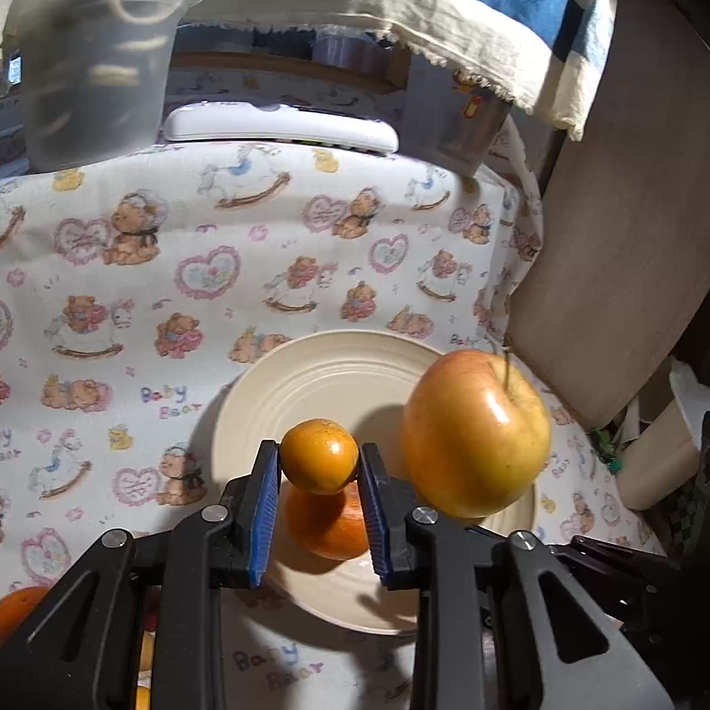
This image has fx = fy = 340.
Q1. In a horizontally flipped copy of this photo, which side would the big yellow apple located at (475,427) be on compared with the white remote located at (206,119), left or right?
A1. Left.

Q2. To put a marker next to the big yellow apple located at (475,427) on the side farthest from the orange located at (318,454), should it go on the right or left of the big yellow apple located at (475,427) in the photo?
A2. Right.

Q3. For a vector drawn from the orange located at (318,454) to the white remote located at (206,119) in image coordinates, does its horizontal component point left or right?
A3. Left.

